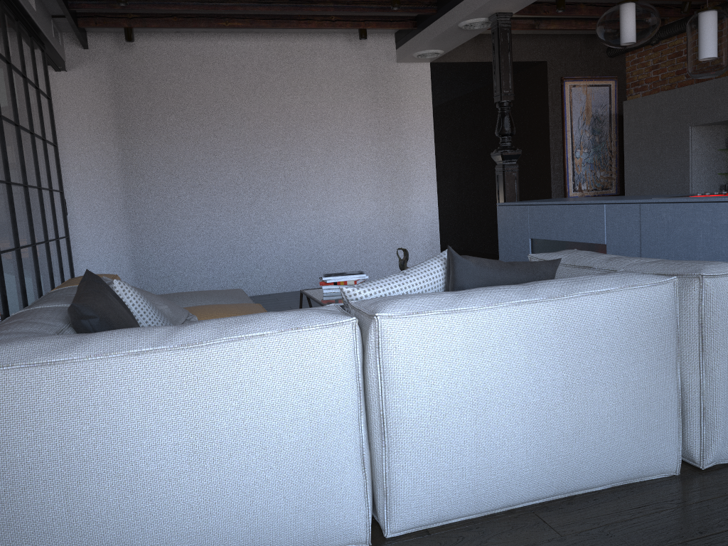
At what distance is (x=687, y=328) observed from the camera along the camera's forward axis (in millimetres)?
2038

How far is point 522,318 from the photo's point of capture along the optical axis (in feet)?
6.01

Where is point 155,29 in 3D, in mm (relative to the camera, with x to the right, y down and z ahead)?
(-2033, -2413, 6143)

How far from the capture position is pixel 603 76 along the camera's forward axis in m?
7.69

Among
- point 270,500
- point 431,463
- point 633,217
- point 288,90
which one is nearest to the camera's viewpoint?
point 270,500

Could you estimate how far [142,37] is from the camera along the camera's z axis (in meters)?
6.23

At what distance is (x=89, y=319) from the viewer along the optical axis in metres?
2.01

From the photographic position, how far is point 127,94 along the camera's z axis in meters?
6.24

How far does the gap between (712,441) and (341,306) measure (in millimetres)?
1814

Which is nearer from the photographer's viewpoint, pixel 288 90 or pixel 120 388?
pixel 120 388

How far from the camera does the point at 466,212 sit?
10.0 meters

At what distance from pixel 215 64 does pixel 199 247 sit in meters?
1.88

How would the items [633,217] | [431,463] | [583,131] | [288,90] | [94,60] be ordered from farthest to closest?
[583,131] → [288,90] → [94,60] → [633,217] → [431,463]

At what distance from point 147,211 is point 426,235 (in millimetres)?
3066

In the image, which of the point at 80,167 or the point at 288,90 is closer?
the point at 80,167

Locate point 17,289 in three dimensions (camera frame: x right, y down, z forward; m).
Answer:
(-1.94, 0.07, 3.53)

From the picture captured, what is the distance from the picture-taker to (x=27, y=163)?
13.5ft

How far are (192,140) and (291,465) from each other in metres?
5.41

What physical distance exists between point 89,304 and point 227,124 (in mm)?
4863

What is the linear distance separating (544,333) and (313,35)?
5.67m

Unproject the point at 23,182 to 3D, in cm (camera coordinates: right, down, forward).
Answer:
(-214, -60, 396)

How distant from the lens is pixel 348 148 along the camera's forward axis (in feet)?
22.7

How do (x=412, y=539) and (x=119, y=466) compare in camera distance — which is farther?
(x=412, y=539)
